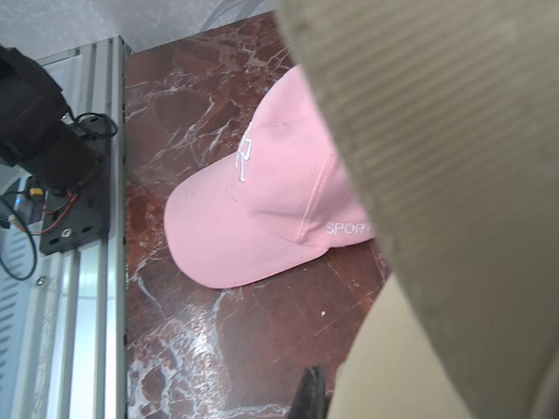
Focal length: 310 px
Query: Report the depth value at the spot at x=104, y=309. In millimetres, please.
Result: It's 342 mm away.
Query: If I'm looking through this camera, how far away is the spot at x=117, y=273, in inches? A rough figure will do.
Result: 14 in from the camera.
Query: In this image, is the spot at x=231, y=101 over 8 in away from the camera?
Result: Yes
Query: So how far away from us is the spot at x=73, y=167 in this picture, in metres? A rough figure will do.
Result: Estimated at 0.41 m.
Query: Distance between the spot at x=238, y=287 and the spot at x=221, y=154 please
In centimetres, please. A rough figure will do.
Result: They're about 17 cm apart.
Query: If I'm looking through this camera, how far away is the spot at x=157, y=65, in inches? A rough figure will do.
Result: I'd say 22 in.
